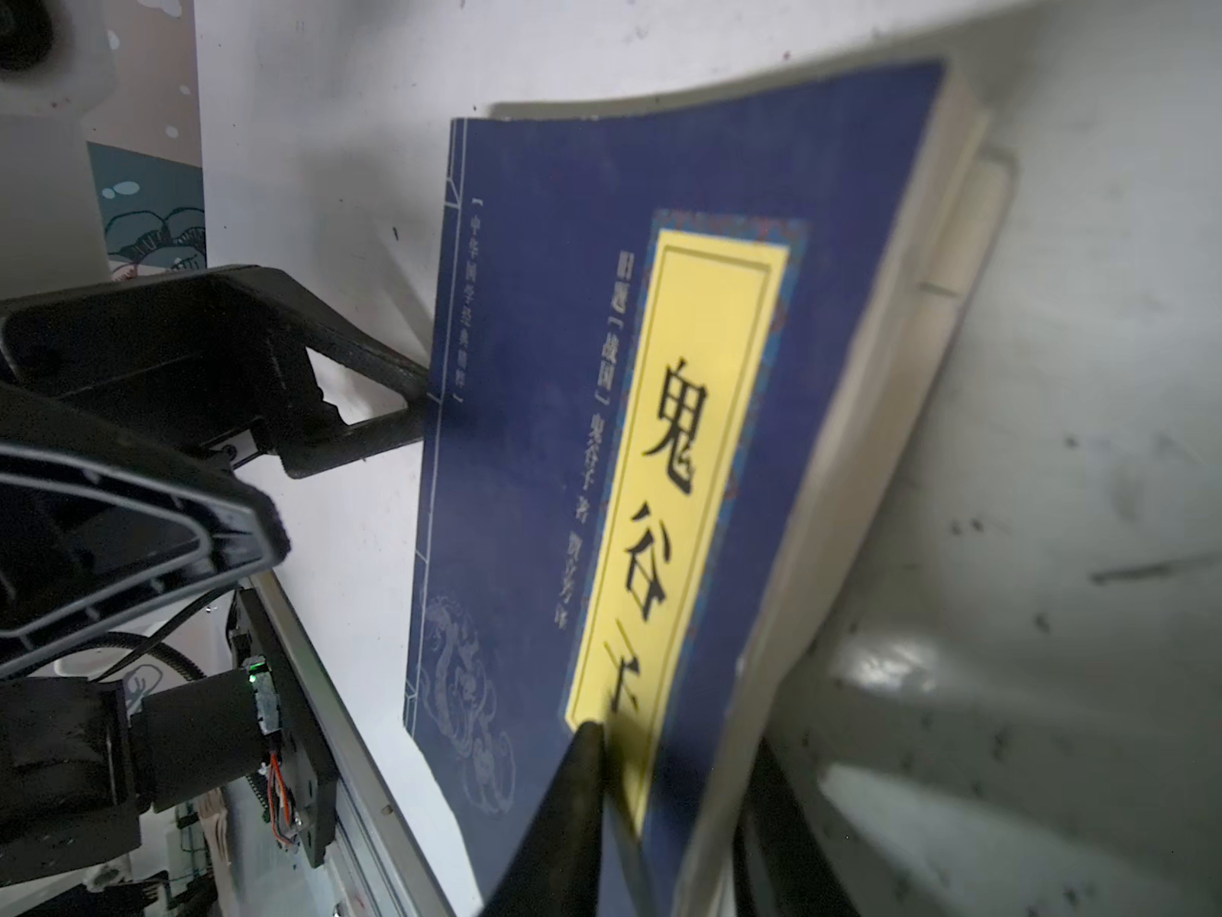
Estimate the actual length of the yellow label.
Answer:
79 mm
